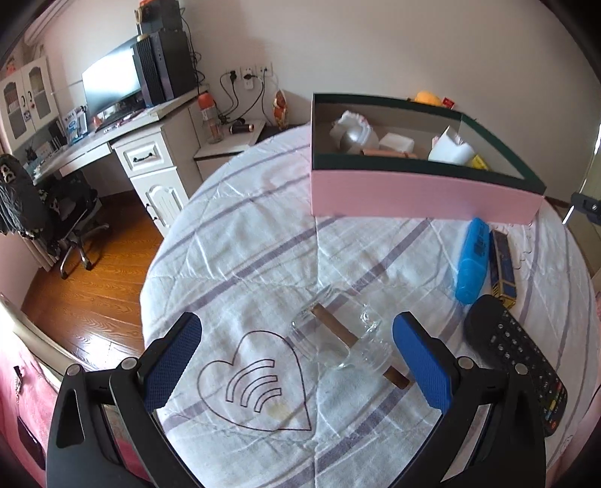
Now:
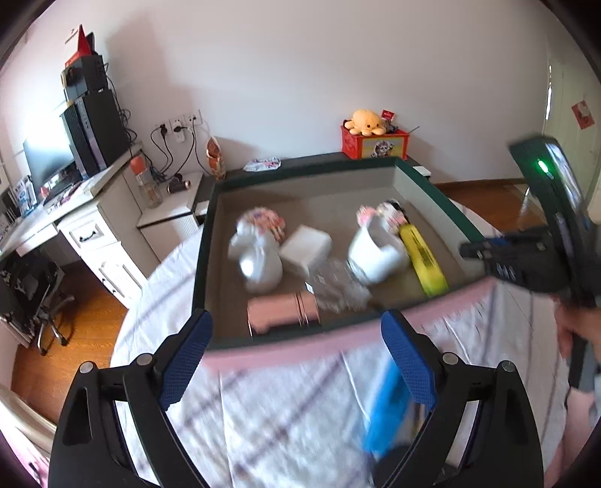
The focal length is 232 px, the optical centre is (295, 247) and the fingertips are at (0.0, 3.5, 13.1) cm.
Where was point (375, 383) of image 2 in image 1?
[457, 243]
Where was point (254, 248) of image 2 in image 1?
[360, 126]
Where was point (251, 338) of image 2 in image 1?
[362, 157]
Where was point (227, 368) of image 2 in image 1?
[324, 212]
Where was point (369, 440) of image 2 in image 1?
[458, 290]
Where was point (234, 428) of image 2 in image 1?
[329, 258]
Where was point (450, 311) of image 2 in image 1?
[508, 217]
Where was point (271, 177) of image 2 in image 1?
[360, 101]
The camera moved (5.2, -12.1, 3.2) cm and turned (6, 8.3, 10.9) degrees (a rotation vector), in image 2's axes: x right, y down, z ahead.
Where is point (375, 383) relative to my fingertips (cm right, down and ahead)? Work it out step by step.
Match in image 1: (457, 243)
Lens distortion: too large to triangulate
Depth: about 15.7 cm
Right of the camera: about 6.5 cm
Down from the camera: about 11.1 cm
Offset = (right, down, depth) - fingertips = (6.5, 11.1, 15.7) - (0.0, 3.5, 13.1) = (6.5, 7.6, 2.6) cm
Between the fingers? no
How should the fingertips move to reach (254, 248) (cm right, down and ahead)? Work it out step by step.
Match in image 1: (360, 126)
Lens distortion: too large to triangulate
Depth: about 21.5 cm
Right of the camera = (x - centre x) * depth / focal length = (254 - 295) * 21.5 / 232 = -3.8 cm
Down from the camera = (y - centre y) * depth / focal length = (248 - 247) * 21.5 / 232 = 0.1 cm
Offset = (right, down, depth) - fingertips = (-3.8, 0.1, 21.5) - (0.0, 3.5, 13.1) = (-3.8, -3.4, 8.4) cm
Between the fingers? no
